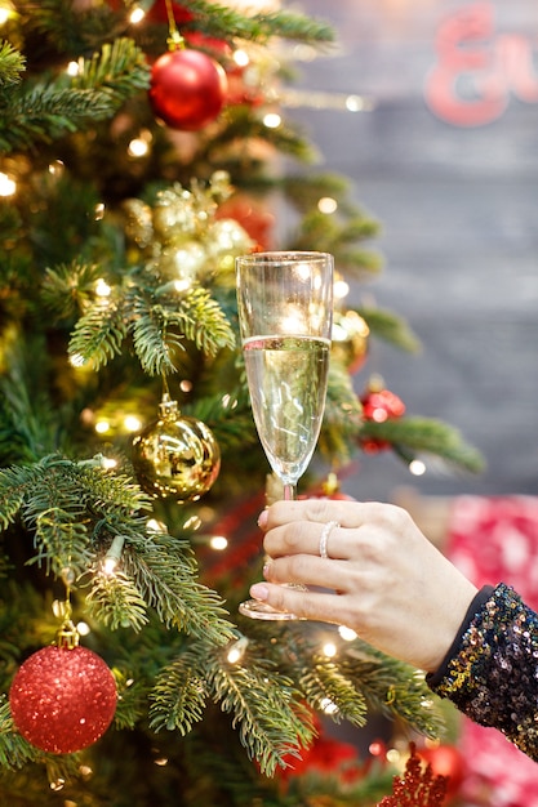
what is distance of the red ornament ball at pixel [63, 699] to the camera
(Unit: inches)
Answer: around 29.8 in
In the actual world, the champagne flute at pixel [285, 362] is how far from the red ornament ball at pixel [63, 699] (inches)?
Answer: around 9.6 in
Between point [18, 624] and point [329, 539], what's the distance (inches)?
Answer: around 10.6 in
